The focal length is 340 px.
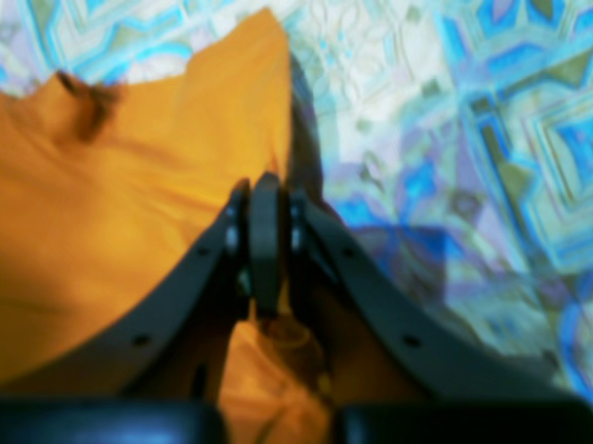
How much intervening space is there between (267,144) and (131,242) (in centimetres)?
7.6

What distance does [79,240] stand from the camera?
0.489 ft

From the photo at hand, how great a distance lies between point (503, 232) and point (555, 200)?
25mm

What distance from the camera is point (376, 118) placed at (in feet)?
0.508

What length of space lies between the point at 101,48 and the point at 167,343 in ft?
0.537

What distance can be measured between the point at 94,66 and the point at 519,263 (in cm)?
21.9

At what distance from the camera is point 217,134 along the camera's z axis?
139 mm

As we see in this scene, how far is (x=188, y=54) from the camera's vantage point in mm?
154

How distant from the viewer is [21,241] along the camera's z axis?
0.149 meters

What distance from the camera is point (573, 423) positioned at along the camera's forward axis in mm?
38

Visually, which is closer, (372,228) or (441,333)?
(441,333)

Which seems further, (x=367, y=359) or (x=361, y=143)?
(x=361, y=143)

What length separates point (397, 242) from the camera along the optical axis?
0.521 ft

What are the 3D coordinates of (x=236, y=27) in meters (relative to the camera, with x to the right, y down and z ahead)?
(-0.027, -0.087, 0.149)

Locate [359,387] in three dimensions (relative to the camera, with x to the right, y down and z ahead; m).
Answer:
(0.013, 0.034, 0.071)

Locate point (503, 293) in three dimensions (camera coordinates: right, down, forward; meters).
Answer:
(0.093, 0.032, 0.159)

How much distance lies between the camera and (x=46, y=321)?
0.503ft

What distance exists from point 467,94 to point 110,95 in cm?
15.9

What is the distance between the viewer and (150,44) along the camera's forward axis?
0.156m

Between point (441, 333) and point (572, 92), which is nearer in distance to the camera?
point (441, 333)

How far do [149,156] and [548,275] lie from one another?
18.4cm
